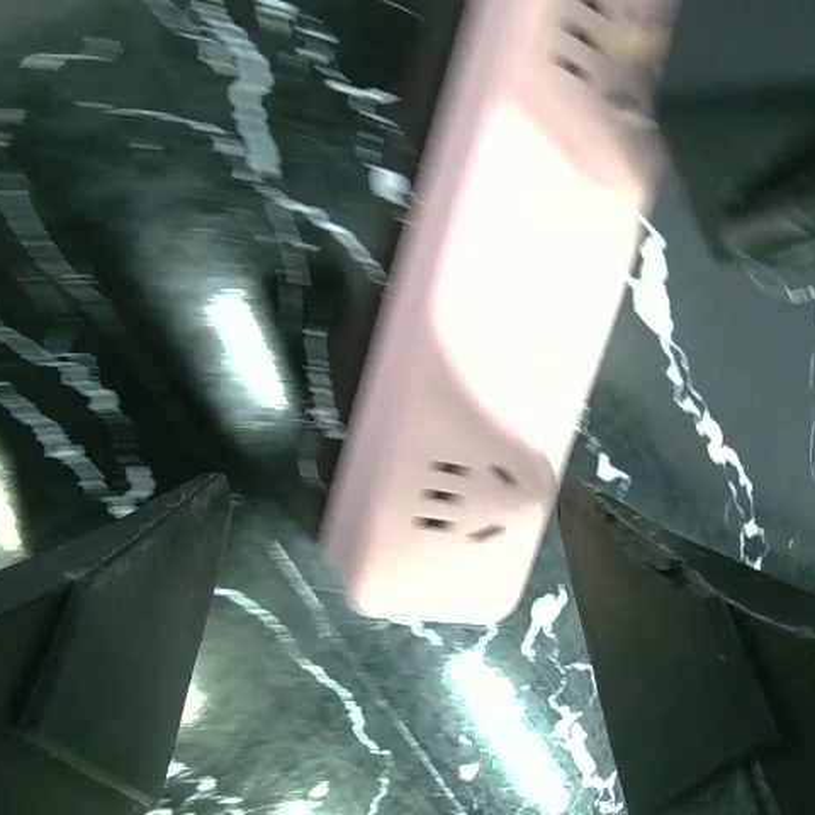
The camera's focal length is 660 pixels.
can u tell if the pink strip at pixel (517, 325) is left or right of gripper
Answer: right
